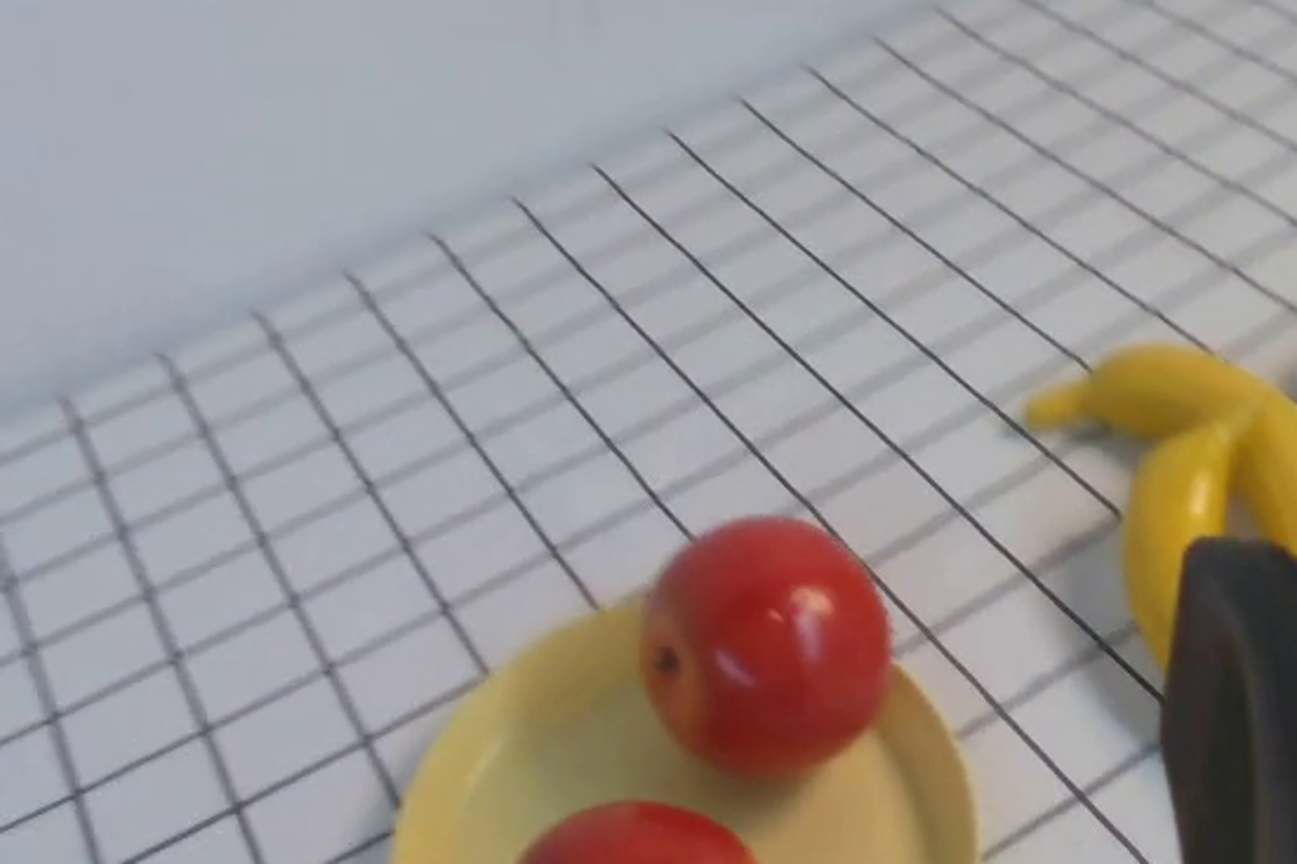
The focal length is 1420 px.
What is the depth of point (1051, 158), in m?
0.735
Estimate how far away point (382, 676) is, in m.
0.534
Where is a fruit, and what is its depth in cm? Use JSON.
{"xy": [766, 625], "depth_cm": 44.3}
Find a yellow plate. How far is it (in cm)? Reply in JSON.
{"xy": [556, 735], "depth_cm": 50.2}
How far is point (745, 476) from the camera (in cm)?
59.4
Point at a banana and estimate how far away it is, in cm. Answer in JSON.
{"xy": [1180, 500], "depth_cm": 50.6}
